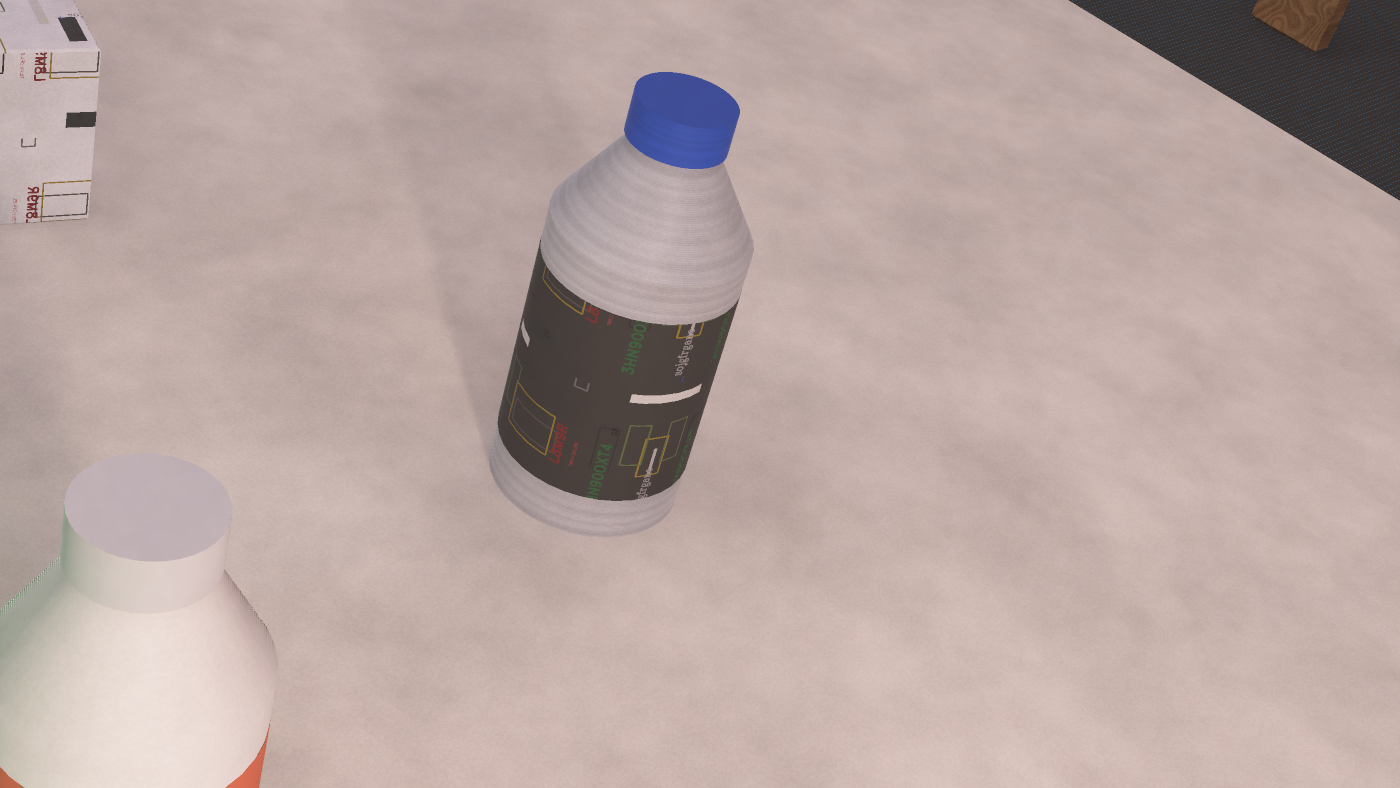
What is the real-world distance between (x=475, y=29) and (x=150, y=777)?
52.5 centimetres

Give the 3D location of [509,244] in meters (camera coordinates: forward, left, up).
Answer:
(0.711, 0.069, 0.054)

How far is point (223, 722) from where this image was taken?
0.37 meters

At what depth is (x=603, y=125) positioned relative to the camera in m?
0.80

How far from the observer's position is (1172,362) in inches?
29.99

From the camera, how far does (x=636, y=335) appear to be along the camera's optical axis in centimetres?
54.9

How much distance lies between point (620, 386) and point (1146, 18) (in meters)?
2.66

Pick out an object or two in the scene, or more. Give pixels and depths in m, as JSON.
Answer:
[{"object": "bottle", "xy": [626, 318], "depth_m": 0.546}]

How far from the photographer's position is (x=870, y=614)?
1.959ft

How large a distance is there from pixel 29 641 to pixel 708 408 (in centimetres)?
32.6

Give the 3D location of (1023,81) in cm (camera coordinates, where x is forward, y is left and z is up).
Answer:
(93.6, -15.5, 15.0)

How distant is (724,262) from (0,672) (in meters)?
0.24

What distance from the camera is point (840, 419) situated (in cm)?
67.5

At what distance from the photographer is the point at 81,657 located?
35.9 cm

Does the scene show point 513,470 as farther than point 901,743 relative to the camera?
Yes

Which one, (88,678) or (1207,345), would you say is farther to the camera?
(1207,345)

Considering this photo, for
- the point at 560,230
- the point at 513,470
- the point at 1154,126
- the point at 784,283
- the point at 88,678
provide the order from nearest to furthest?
the point at 88,678 < the point at 560,230 < the point at 513,470 < the point at 784,283 < the point at 1154,126

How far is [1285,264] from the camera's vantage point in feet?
2.80
